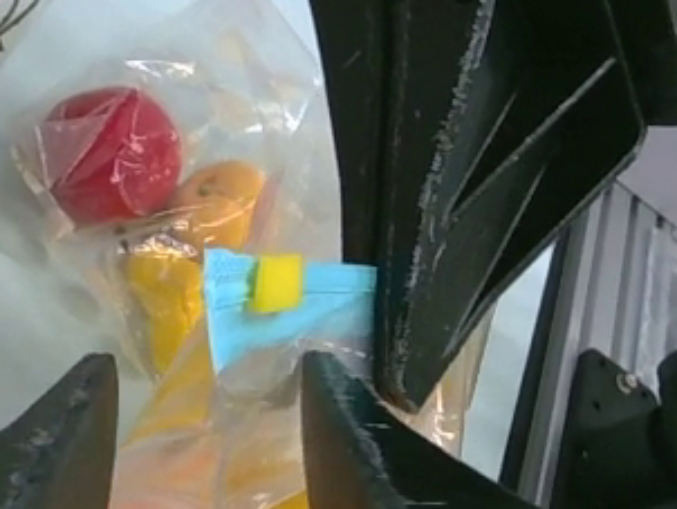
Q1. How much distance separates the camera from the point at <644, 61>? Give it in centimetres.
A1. About 18.3 centimetres from the camera.

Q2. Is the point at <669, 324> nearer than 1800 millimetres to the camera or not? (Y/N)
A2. Y

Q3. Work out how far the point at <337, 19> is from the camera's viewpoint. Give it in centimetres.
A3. 16.8 centimetres from the camera.

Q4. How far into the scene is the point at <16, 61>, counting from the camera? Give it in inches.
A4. Around 20.5 inches.

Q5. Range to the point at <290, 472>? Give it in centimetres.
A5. Maybe 17.5 centimetres.

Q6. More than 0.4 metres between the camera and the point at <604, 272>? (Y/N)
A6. Y

